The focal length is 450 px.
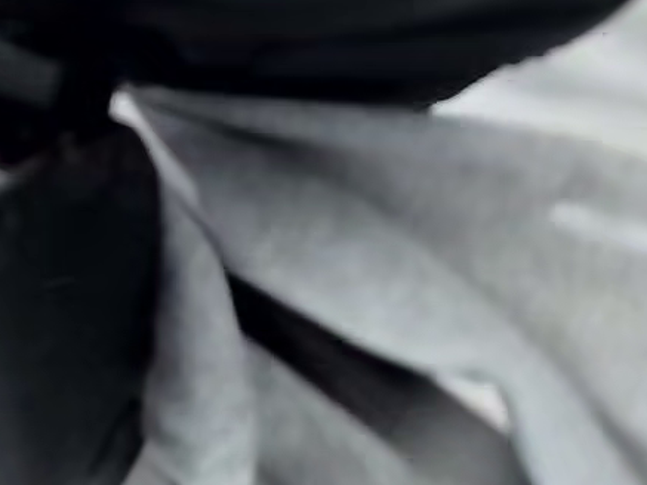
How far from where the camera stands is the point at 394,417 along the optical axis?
86mm

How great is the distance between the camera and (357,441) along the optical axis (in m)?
0.097

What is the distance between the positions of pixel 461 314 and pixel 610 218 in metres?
0.040

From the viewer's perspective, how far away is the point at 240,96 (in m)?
0.073

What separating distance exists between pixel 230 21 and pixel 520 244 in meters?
0.071

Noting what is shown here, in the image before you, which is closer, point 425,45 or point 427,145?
point 425,45

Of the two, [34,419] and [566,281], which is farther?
[566,281]

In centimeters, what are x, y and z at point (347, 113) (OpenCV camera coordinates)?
(0.4, -2.3, 7.7)

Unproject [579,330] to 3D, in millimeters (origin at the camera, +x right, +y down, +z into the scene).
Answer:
(50, 17, 90)

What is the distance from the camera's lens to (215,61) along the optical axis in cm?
6.1

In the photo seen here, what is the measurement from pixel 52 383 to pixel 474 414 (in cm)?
6.9

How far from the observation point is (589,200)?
9.3 cm

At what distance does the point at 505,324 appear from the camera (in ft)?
0.279

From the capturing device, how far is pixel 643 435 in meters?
0.080

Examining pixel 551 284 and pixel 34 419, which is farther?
pixel 551 284

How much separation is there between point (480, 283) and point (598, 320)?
24 millimetres

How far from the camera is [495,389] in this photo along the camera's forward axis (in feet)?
0.270
